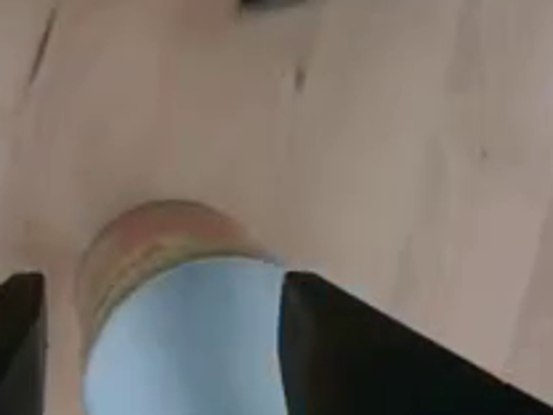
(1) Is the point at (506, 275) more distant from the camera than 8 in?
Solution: yes
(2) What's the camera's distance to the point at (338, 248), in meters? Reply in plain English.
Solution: The point at (338, 248) has a depth from the camera of 0.318 m.
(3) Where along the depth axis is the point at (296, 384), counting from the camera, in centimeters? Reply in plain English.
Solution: The point at (296, 384) has a depth from the camera of 10.2 cm.
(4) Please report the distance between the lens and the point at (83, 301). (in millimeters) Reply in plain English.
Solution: The estimated depth of the point at (83, 301) from the camera is 267 mm.
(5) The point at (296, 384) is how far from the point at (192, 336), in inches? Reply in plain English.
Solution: The point at (296, 384) lies at a distance from the point at (192, 336) of about 4.2 in.
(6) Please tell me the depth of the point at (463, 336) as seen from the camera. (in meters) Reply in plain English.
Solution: In this image, the depth of the point at (463, 336) is roughly 0.334 m.
